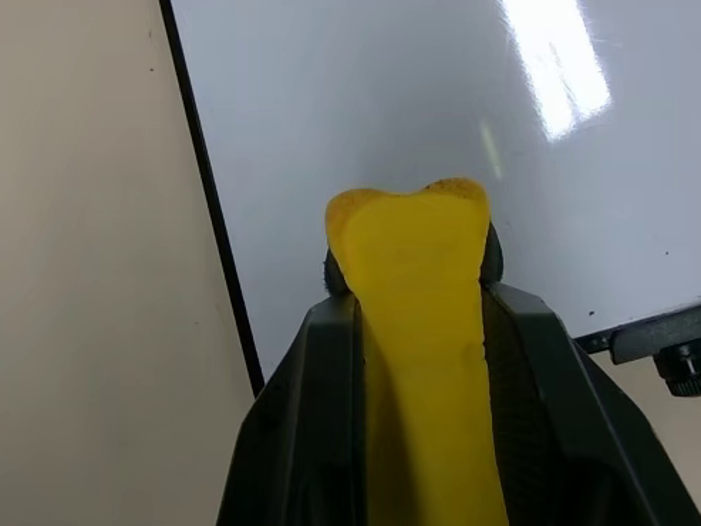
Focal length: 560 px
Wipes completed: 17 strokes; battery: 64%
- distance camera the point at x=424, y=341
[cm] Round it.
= 9
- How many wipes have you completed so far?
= I have completed 17 strokes so far.
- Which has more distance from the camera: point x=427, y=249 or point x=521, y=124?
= point x=521, y=124
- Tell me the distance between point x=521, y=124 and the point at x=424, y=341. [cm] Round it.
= 9
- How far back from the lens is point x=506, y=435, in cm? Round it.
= 8
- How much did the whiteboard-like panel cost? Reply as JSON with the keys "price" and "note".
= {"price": null, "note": "I can't tell the price from a photo."}
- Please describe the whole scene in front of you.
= My dark gripper fingers are on either side of a long yellow object with orange-brown patches at its tip. Behind it is a shiny white panel with a dark edge and a bright light reflection, and there is a plain beige surface to the left. A dark bracket with a black knob is at the right.
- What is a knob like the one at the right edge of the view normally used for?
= A knob like that is normally turned by hand to tighten, loosen or adjust something.
